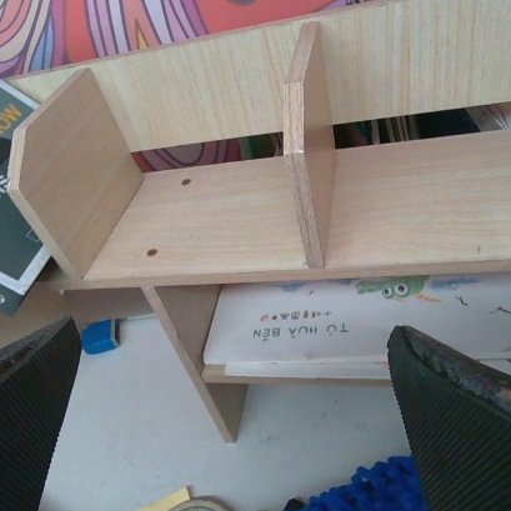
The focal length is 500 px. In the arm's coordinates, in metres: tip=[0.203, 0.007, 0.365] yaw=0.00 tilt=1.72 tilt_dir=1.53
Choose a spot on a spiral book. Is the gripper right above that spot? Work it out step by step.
Spiral book: at (294, 326)
Going straight down, the gripper lands at: (298, 497)
Error right in the picture ≈ -0.005 m
Error up in the picture ≈ 0.200 m
Picture right, in the arm's axes = (cos(yaw), sin(yaw)) = (cos(0.00), sin(0.00)) = (1.000, 0.000)
Picture up, in the arm's axes = (-sin(yaw), cos(yaw)) = (0.000, 1.000)
Move = error right × picture right + error up × picture up = -0.005 × (1.000, 0.000) + 0.200 × (0.000, 1.000) = (-0.005, 0.200) m
Target = tip + move = (0.203, 0.007) + (-0.005, 0.200) = (0.198, 0.207) m
Length of the move = √((-0.005)² + 0.200²) = 0.200 m
Lined up (within 0.02 m)? 0.200 ≥ 0.02, so no
